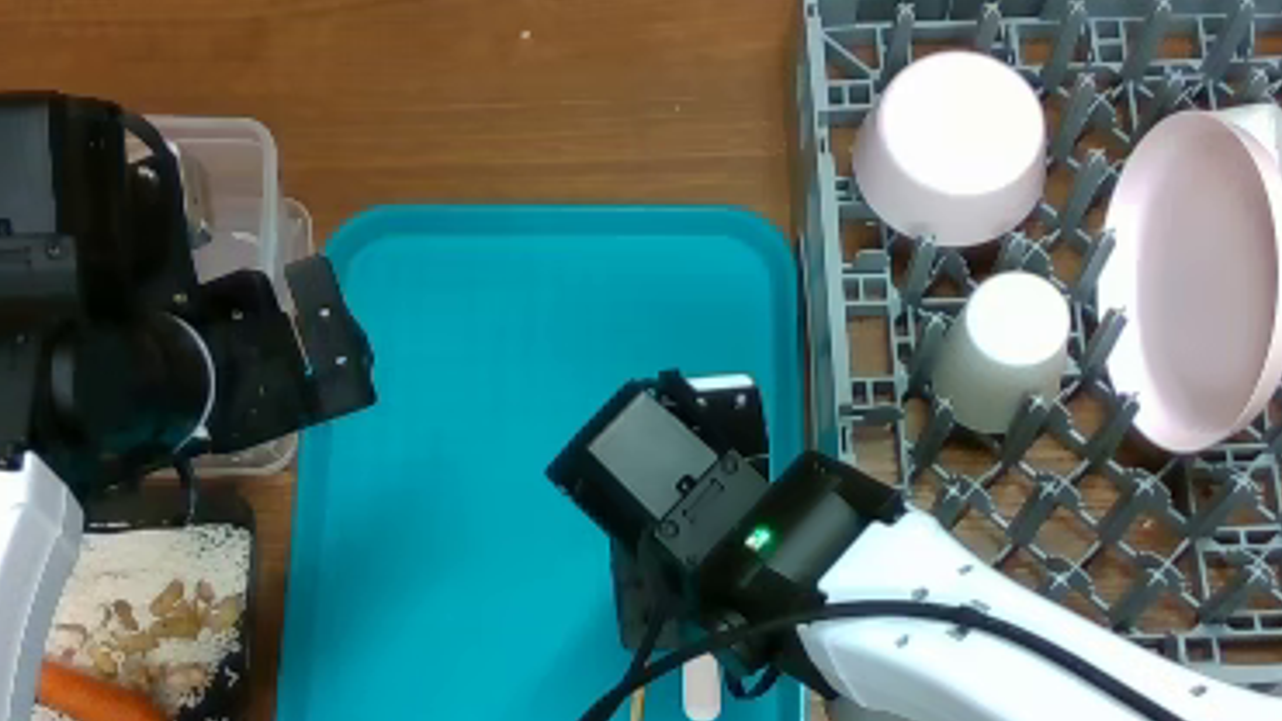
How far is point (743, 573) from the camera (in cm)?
57.9
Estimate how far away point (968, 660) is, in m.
0.52
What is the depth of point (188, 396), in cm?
61.0
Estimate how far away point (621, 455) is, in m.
0.63
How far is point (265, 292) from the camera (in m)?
0.64
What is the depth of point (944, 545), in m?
0.55
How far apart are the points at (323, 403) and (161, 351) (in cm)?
8.5
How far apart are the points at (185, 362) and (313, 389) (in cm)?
6.6
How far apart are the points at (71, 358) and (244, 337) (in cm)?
16.3
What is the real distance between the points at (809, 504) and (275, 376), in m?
0.23
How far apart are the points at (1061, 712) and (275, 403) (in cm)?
33.8
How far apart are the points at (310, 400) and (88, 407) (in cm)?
16.1
